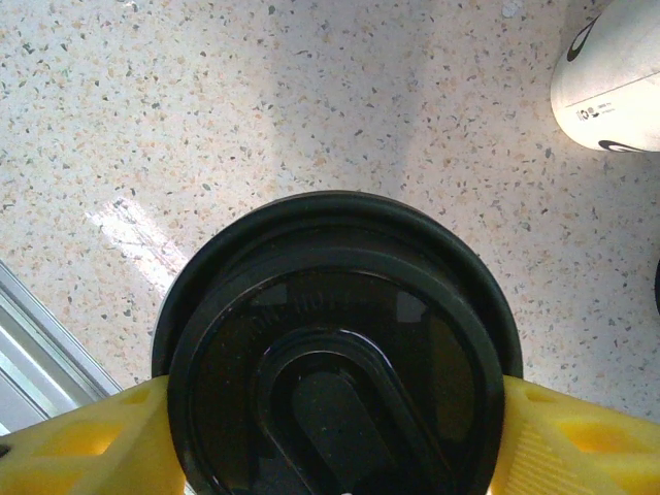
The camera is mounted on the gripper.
Report the depth value at point (489,107). Report lengths in mm. Roughly is fine.
=> 202 mm
Is point (263,215) at less than 200 mm from the camera? (yes/no)
=> yes
Of point (546,131) and point (419,349), which has the smaller depth?
=> point (419,349)
Check which of point (492,327) and point (622,63) is farther from the camera.
=> point (622,63)
depth from camera for point (453,241)
Report lengths in mm. Roughly is fine.
=> 93 mm
In the actual world, point (419,349) is how far from point (489,107) in mm? Roughly is fine.
=> 163 mm
Roughly how far is point (546,131) from point (453,241) in the actual scene in mm? Roughly is fine.
=> 149 mm
